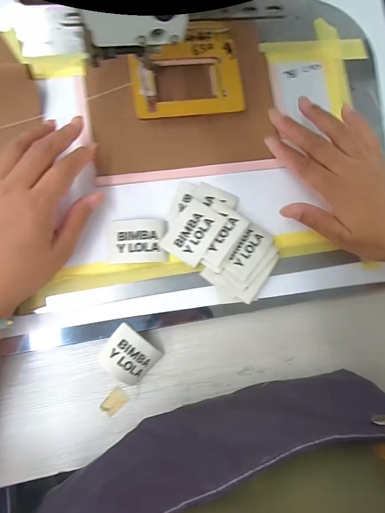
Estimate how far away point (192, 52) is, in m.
0.29
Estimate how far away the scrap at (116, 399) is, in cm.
28.7
